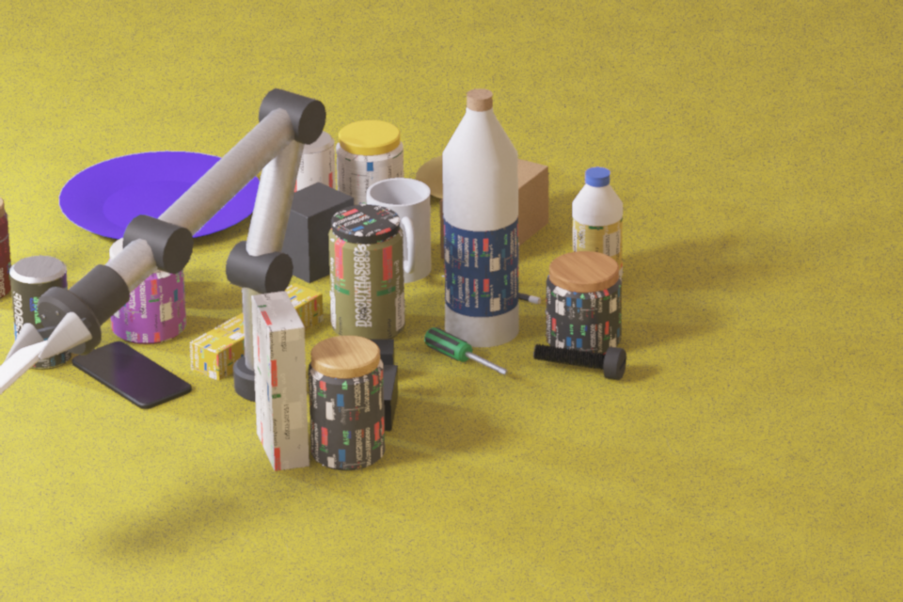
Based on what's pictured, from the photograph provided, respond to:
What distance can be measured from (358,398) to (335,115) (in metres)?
0.954

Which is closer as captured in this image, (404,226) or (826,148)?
(404,226)

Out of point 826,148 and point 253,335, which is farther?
point 826,148

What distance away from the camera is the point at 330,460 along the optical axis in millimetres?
4357

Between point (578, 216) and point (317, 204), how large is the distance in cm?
32.2

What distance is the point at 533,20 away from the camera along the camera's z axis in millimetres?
5473

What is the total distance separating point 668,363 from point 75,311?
0.790 m

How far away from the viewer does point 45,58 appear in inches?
211.72

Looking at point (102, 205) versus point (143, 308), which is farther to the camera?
point (102, 205)

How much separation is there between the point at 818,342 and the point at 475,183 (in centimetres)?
46.0

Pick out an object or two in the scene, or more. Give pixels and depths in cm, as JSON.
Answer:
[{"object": "jar", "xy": [584, 302], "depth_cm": 455.2}]

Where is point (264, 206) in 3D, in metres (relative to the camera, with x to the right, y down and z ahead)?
(-0.213, -0.108, 4.430)

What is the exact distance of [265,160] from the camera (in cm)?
436.4

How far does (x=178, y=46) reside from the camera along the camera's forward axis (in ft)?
17.744

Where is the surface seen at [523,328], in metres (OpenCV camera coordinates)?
(0.086, 0.033, 4.659)

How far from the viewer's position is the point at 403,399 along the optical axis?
14.794ft

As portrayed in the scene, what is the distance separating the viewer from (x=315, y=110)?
4416 millimetres

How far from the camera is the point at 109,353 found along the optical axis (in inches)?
181.14
